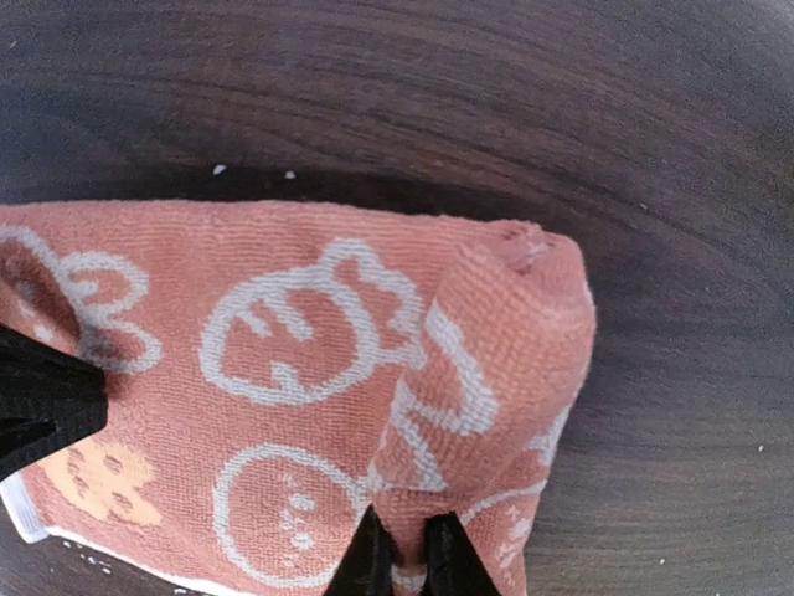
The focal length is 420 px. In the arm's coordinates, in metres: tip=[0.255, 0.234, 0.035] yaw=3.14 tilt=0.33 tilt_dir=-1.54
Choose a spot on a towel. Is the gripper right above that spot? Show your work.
Towel: at (313, 363)
Where the gripper would land: (410, 520)
Offset right in the picture: about -0.022 m
Offset up in the picture: about 0.039 m
Picture right, in the arm's axes = (cos(yaw), sin(yaw)) = (cos(3.14), sin(3.14)) = (-1.000, 0.002)
Picture up, in the arm's axes = (-sin(yaw), cos(yaw)) = (-0.002, -1.000)
Move = offset right * picture right + offset up * picture up = -0.022 * (-1.000, 0.002) + 0.039 * (-0.002, -1.000) = (0.022, -0.039) m
New position = tip + move = (0.255, 0.234) + (0.022, -0.039) = (0.277, 0.195) m
Length of the move = sqrt(0.022^2 + (-0.039)^2) = 0.045 m
Lined up (within 0.02 m)? 0.045 >= 0.02, so no
